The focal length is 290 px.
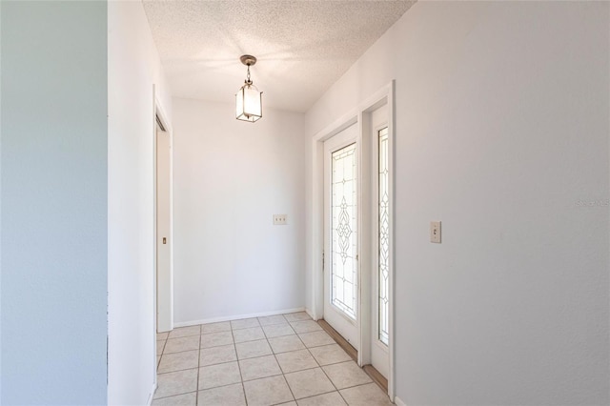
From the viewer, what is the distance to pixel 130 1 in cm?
141

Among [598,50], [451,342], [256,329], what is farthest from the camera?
[256,329]

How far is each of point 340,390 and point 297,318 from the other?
1.30m

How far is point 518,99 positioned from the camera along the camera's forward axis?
1.12m

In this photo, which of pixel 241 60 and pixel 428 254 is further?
pixel 241 60

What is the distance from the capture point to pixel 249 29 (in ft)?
6.23

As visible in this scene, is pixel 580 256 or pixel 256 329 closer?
pixel 580 256

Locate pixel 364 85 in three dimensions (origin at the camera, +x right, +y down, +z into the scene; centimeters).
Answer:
(45, -90, 223)

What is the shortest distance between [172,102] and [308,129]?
1481 millimetres

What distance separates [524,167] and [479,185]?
207mm

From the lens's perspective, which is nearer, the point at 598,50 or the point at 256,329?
the point at 598,50

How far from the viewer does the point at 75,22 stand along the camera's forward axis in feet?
3.44

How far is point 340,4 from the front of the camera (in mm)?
1676

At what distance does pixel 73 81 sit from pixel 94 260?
645mm

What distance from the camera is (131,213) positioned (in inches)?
55.7

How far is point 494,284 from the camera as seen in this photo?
122 cm

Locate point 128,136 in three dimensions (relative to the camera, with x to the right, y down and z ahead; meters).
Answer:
(-0.83, -0.31, 1.37)

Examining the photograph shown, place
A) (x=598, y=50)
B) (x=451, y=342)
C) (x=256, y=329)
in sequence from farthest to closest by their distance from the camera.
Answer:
(x=256, y=329) > (x=451, y=342) > (x=598, y=50)

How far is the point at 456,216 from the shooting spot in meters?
1.42

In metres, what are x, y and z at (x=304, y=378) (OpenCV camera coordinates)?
(0.00, 1.28, 2.15)

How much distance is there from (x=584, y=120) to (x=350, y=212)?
191 centimetres

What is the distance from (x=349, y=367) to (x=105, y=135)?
2.24 metres

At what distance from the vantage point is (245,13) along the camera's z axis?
1.75 meters
